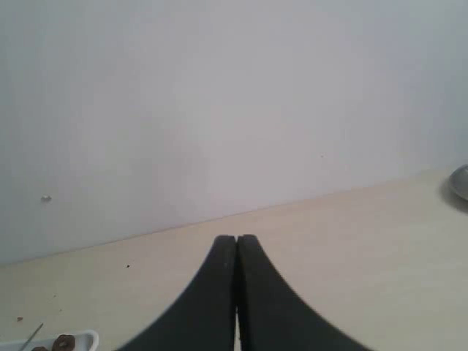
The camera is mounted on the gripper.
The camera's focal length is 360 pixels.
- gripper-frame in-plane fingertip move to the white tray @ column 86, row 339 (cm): left 18.1, down 29.3
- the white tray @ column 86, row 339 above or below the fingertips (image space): below
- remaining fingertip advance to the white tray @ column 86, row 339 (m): 0.250
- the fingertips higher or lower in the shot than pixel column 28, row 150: lower
